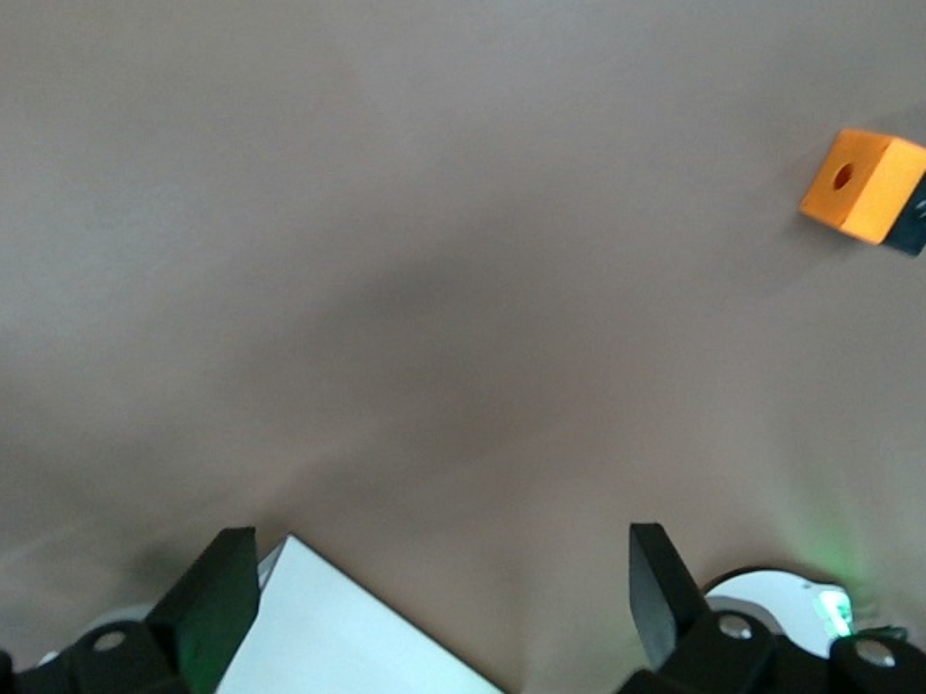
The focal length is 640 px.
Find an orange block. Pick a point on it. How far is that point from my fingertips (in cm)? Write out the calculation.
Where the fingertips would meet: pixel (443, 534), depth ≈ 16.4 cm
Orange block: pixel (866, 184), depth ≈ 45.4 cm
Ahead = object depth - fingertip depth = 45.4 - 16.4 = 29.0 cm
Right of the fingertips ≈ 28.6 cm
Down from the fingertips ≈ -14.6 cm
Distance = √(ahead² + right² + down²) = √(29.0² + 28.6² + (-14.6)²) = 43.3 cm
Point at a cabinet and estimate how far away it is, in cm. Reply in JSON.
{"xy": [350, 639], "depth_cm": 61.5}
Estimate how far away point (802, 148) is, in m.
0.512
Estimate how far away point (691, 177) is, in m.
0.523
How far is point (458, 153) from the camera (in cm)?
52.3
